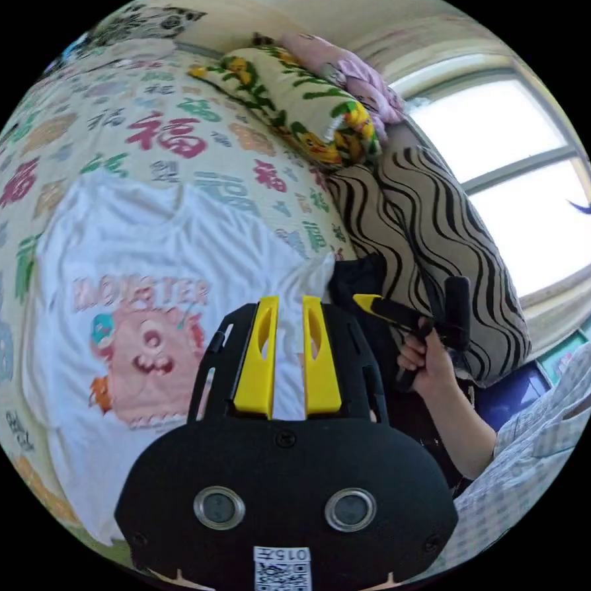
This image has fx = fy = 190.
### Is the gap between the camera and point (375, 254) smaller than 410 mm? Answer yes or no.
No

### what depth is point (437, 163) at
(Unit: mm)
576 mm

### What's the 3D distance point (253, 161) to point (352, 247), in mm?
527 mm

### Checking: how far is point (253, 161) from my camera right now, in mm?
484 mm

